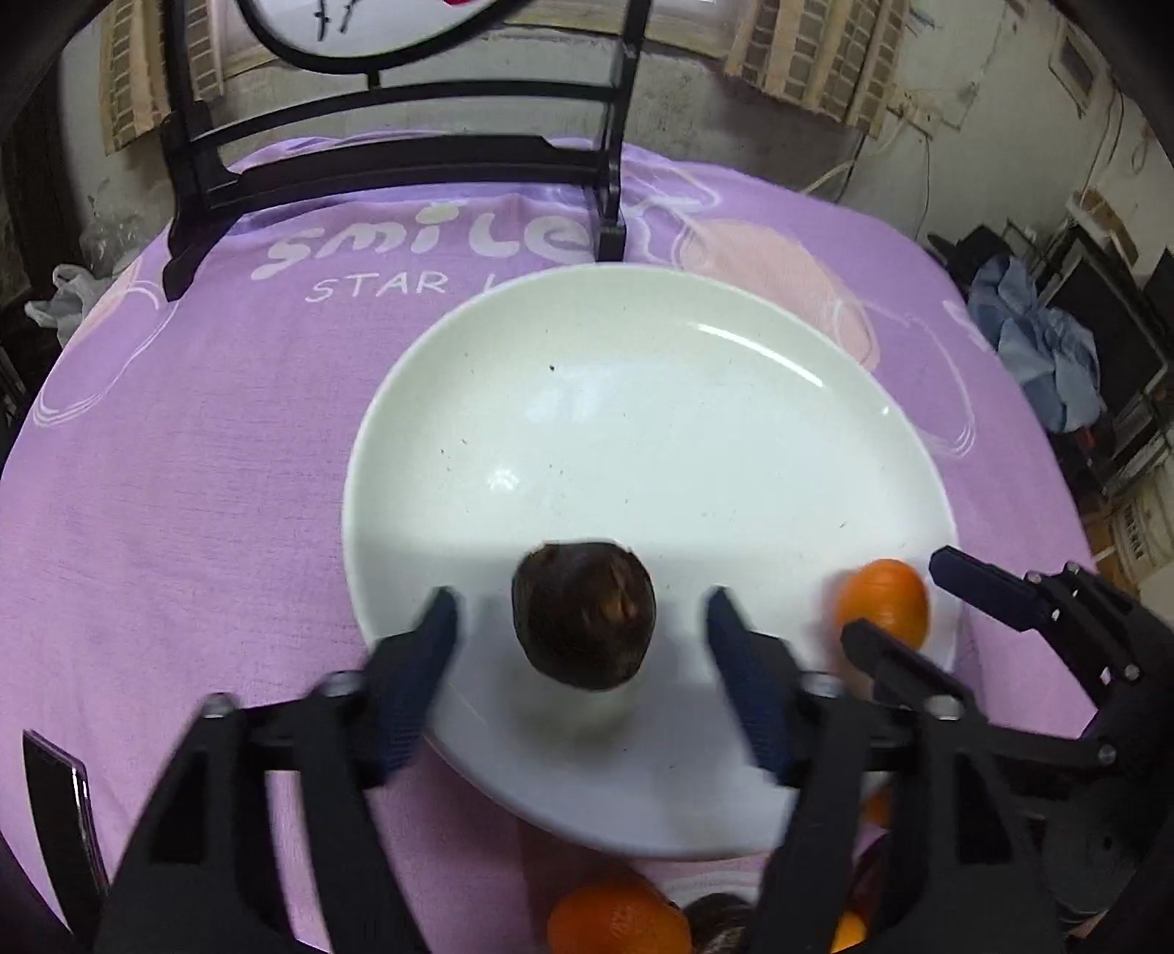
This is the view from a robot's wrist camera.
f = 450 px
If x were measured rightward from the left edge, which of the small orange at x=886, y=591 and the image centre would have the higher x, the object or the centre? the object
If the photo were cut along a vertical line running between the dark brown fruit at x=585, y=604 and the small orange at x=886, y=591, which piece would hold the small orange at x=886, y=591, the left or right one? right
